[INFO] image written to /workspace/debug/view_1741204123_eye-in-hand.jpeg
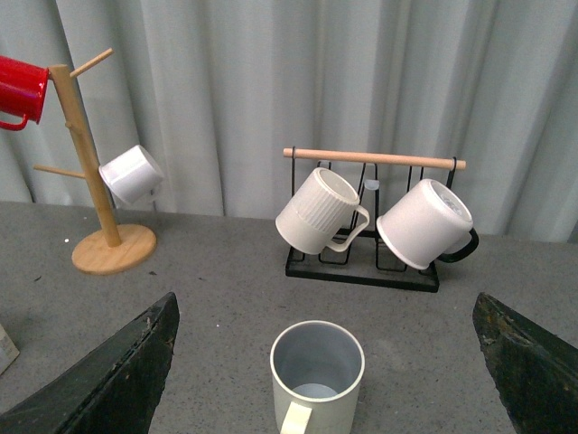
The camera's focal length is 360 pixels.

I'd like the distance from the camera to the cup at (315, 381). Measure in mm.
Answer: I'd estimate 389 mm.
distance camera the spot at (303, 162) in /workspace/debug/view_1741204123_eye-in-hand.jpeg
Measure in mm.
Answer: About 535 mm.
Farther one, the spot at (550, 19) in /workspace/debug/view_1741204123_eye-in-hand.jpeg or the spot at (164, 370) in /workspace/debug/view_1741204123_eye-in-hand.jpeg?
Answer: That would be the spot at (550, 19) in /workspace/debug/view_1741204123_eye-in-hand.jpeg.
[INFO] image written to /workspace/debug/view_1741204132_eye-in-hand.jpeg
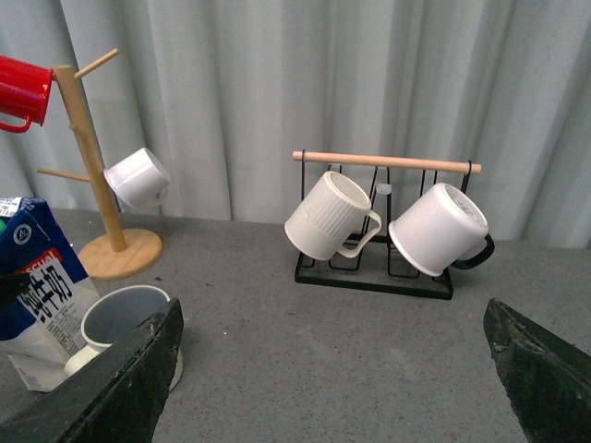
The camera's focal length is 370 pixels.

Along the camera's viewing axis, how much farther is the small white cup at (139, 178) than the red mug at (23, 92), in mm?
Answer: 104 mm, approximately.
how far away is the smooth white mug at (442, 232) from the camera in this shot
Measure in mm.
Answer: Maybe 435 mm.
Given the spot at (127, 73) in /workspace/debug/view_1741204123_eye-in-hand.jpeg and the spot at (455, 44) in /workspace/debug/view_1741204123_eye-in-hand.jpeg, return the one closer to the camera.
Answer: Should be the spot at (455, 44) in /workspace/debug/view_1741204123_eye-in-hand.jpeg.
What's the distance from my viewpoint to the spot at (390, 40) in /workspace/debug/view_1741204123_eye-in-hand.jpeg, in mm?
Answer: 530 mm from the camera.
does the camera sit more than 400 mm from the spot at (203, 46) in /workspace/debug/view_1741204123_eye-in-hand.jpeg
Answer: yes
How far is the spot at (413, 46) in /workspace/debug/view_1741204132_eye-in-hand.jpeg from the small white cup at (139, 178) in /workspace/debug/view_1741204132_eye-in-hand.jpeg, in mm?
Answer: Approximately 446 mm.
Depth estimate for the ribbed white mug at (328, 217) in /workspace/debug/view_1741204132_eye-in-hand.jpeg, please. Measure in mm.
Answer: That's 465 mm.
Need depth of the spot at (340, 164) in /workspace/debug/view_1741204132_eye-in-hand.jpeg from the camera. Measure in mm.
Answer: Roughly 535 mm from the viewpoint.
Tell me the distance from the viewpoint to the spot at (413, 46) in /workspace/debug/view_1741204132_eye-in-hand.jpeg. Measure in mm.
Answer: Somewhere near 545 mm.
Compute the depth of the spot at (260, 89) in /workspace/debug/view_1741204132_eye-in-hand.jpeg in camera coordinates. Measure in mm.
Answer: The camera is 567 mm from the spot at (260, 89) in /workspace/debug/view_1741204132_eye-in-hand.jpeg.
